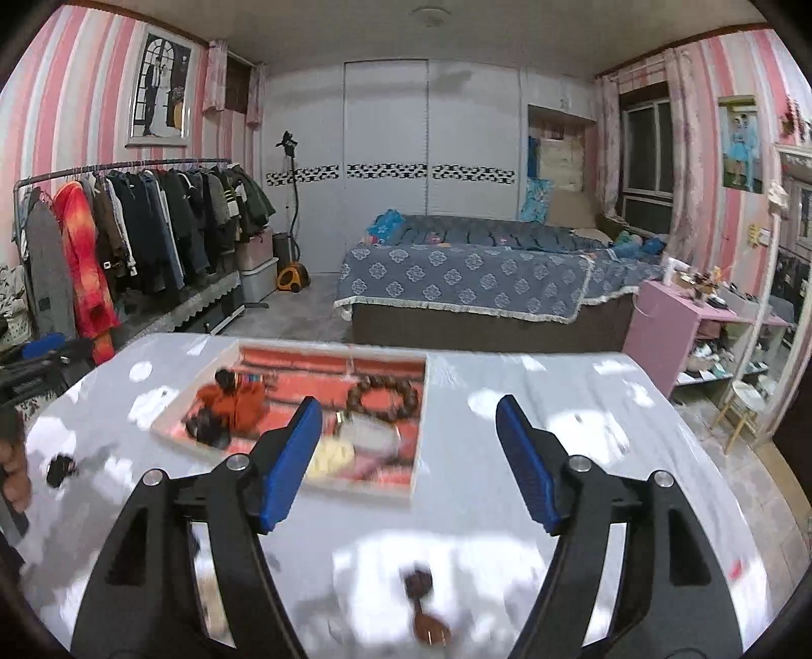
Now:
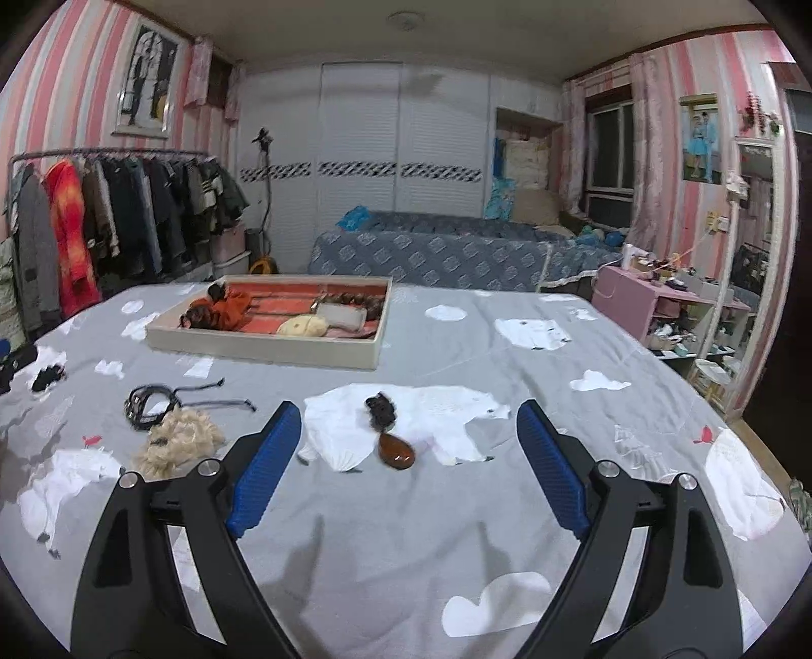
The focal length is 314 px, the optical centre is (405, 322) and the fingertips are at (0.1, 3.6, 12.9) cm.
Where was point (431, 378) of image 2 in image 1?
[475, 516]
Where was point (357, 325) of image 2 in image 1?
[390, 448]
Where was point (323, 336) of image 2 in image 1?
[349, 473]
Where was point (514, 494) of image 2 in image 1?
out of view
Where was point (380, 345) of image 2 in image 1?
[417, 472]
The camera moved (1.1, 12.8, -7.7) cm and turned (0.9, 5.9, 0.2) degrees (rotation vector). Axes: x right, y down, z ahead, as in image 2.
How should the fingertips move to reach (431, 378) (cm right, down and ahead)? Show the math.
In image 1: (475, 516)
Lens distortion: too large to triangulate
Depth by eye ≈ 31.4 cm
Right of the camera = (x - centre x) · depth / focal length = (431 - 405) · 31.4 / 314 = 2.6 cm
Down from the camera = (y - centre y) · depth / focal length = (378 - 322) · 31.4 / 314 = 5.6 cm
Offset = (right, down, depth) - fingertips = (2.6, 5.6, 31.4) - (0.1, 3.6, 12.9) = (2.5, 2.0, 18.5) cm
Is that point where the fingertips would close? no
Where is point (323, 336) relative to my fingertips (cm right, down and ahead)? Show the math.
In image 1: (349, 473)
Lens distortion: too large to triangulate
Depth by eye ≈ 34.2 cm
Right of the camera ≈ -9.2 cm
Down from the camera ≈ 1.5 cm
Offset = (right, down, depth) - fingertips = (-9.2, 1.5, 34.2) - (0.1, 3.6, 12.9) = (-9.3, -2.1, 21.3) cm
Is that point where the fingertips would close? no
